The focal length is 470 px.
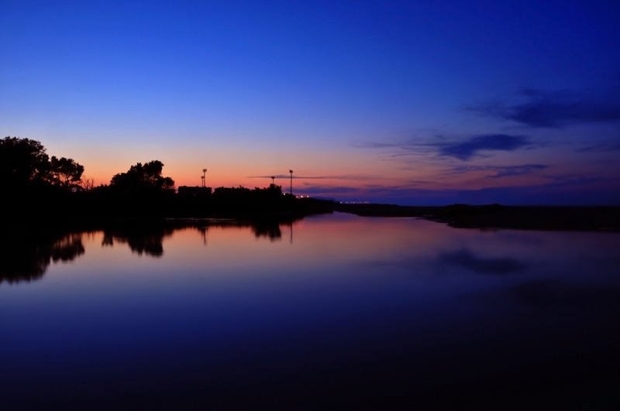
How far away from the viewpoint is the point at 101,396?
6.13 m

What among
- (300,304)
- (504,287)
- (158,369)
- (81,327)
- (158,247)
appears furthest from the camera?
(158,247)

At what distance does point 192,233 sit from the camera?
35219 millimetres

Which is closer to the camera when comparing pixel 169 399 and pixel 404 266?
pixel 169 399

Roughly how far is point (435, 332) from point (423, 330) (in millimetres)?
237

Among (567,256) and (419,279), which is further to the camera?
(567,256)

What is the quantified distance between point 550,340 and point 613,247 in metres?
18.9

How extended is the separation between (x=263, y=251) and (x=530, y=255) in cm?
1195

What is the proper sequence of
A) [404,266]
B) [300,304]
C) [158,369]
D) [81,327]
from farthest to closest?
[404,266]
[300,304]
[81,327]
[158,369]

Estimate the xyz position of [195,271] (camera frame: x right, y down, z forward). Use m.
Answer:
(-4.02, 2.31, 16.64)

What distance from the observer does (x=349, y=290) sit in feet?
43.2

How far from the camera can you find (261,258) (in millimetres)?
20234

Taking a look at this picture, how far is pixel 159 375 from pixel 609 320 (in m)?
8.67

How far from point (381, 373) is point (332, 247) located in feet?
60.6

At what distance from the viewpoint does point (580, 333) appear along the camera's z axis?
8.71m

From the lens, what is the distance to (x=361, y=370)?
22.8ft

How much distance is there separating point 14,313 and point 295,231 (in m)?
29.6

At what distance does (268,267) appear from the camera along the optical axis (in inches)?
691

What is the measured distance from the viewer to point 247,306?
1116cm

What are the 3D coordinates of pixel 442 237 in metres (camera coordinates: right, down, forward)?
(8.90, 2.13, 31.73)

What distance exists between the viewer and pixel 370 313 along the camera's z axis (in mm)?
10477

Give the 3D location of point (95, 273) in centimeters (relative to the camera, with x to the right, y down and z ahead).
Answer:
(-729, 232, 1612)

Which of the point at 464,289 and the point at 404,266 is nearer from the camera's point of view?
the point at 464,289
